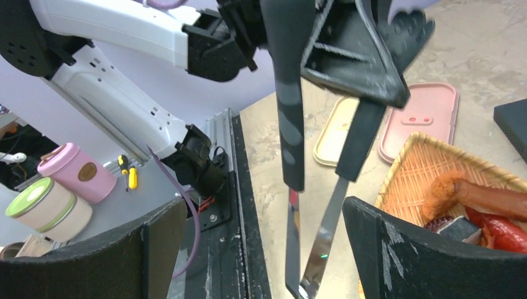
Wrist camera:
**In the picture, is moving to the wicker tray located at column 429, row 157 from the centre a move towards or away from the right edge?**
Towards.

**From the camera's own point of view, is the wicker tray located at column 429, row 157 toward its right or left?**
Right.

